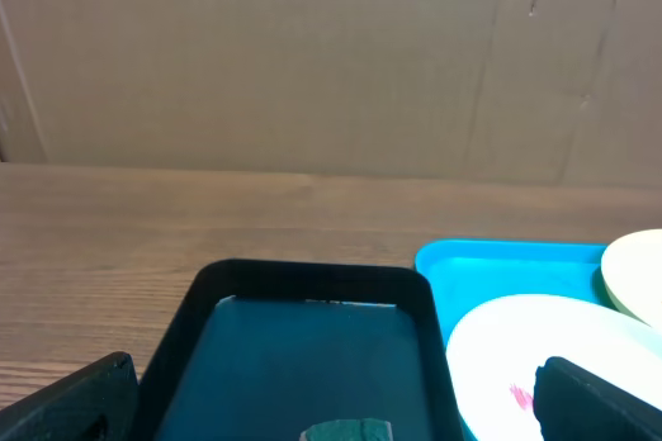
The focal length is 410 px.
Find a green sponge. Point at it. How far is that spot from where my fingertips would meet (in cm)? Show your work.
Where the fingertips would meet: pixel (334, 374), depth: about 9.5 cm
Green sponge: pixel (340, 437), depth: about 22.7 cm
Forward = object depth - fingertip depth = 22.7 - 9.5 = 13.2 cm
Right of the fingertips: about 0.2 cm
Down from the fingertips: about 8.2 cm
Total distance = sqrt(forward^2 + right^2 + down^2) = sqrt(13.2^2 + 0.2^2 + 8.2^2) = 15.5 cm
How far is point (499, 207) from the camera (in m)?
0.537
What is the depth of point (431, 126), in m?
0.581
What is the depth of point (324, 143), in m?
0.604
